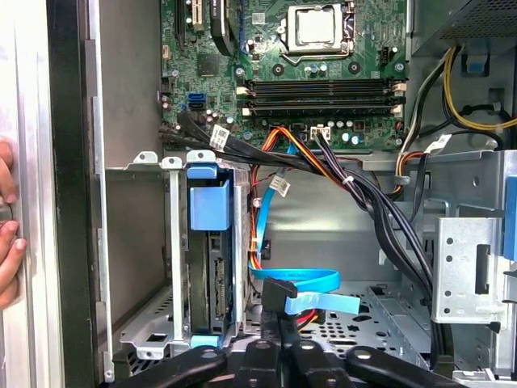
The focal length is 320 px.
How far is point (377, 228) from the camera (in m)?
0.235
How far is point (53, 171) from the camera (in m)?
0.180
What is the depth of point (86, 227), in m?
0.182
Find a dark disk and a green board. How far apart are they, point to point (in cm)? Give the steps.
Dark disk: at (277, 69), depth ≈ 31.8 cm
Green board: at (380, 26), depth ≈ 31.0 cm
Gap in the image plane ≈ 10.8 cm
Depth gap = 31.8 - 31.0 = 0.8 cm
Straight-line distance = √(gap in the image plane² + depth gap²) = √(10.8² + 0.8²) = 10.8 cm
